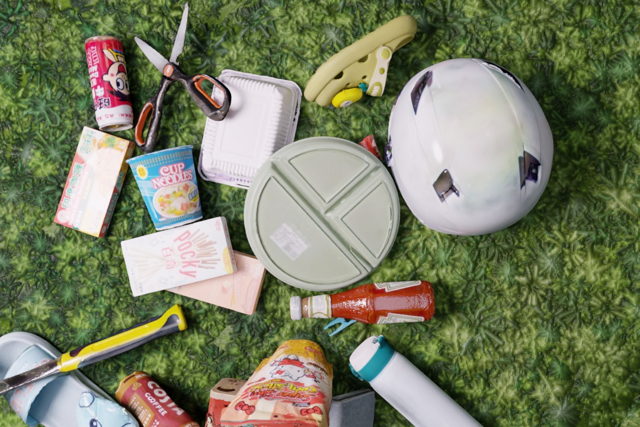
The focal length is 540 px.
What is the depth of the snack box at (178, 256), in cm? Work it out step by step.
Endpoints: (126, 269), (231, 243)
Actual span ≈ 15.9 cm
Span in the image = √((231 - 126)² + (269 - 243)²) = 108 px
Distance from the camera = focal length × actual span / span in the image = 540 × 15.9 / 108 = 79.5 cm
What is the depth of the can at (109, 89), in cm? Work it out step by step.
Endpoints: (102, 35), (117, 130)
Actual span ≈ 14.6 cm
Span in the image = √((117 - 102)² + (130 - 35)²) = 96 px
Distance from the camera = focal length × actual span / span in the image = 540 × 14.6 / 96 = 82.1 cm
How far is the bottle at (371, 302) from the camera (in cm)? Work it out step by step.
Endpoints: (289, 308), (434, 300)
Actual span ≈ 20.9 cm
Span in the image = √((434 - 289)² + (308 - 300)²) = 145 px
Distance from the camera = focal length × actual span / span in the image = 540 × 20.9 / 145 = 77.8 cm
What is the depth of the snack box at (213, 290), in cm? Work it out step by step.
Endpoints: (167, 289), (252, 314)
Actual span ≈ 13.4 cm
Span in the image = √((252 - 167)² + (314 - 289)²) = 89 px
Distance from the camera = focal length × actual span / span in the image = 540 × 13.4 / 89 = 81.3 cm
